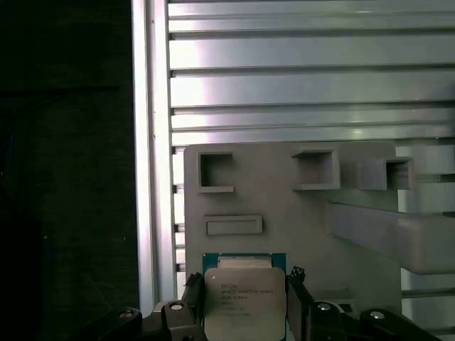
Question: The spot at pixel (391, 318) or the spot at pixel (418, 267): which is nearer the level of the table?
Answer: the spot at pixel (418, 267)

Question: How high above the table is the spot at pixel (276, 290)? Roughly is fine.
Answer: 5 in

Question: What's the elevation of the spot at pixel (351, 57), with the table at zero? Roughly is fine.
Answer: 0 in

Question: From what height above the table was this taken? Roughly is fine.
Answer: 11 in

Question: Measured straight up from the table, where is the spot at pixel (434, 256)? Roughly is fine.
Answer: 6 in

